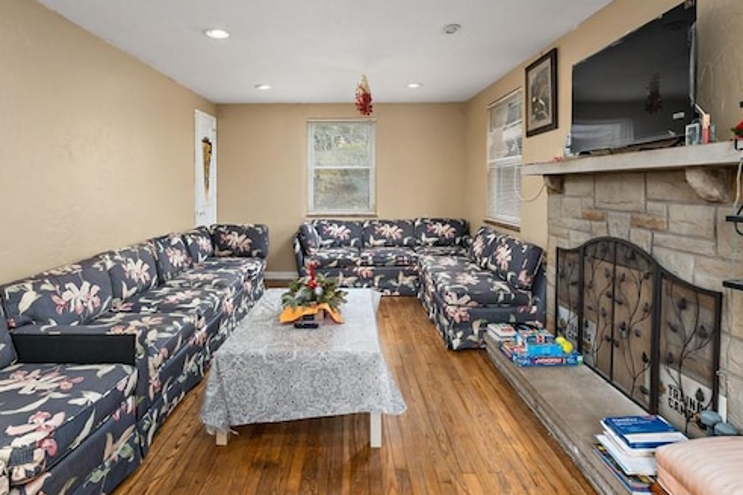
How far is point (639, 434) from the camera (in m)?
1.808
